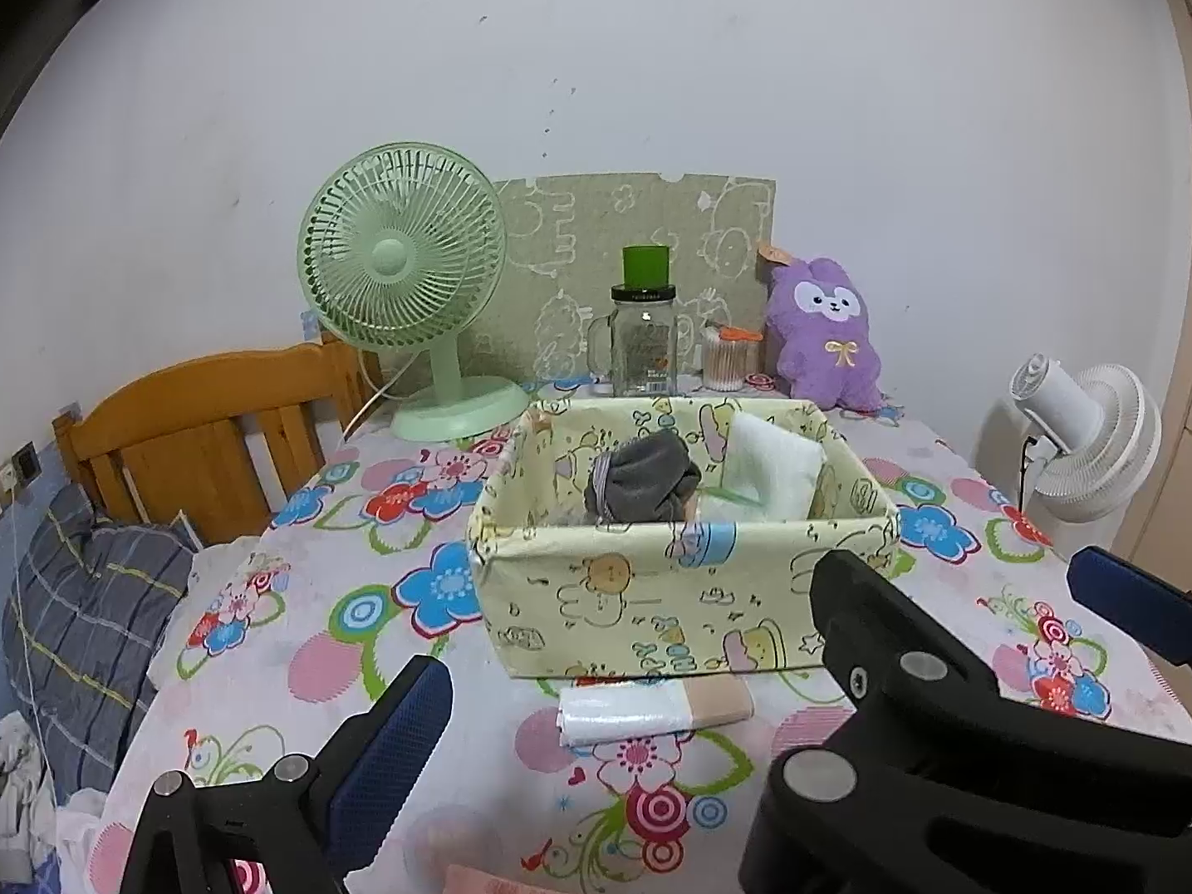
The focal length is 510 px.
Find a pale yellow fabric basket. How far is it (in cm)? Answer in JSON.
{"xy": [655, 599], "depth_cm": 22.5}
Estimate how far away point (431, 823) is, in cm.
18.4
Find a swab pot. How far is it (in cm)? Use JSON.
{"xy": [725, 358], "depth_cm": 61.3}
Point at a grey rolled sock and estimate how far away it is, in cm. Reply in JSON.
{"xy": [641, 478], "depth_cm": 25.8}
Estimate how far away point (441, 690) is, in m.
0.103
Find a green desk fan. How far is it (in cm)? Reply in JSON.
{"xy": [406, 283], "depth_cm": 39.3}
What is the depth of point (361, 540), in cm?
36.5
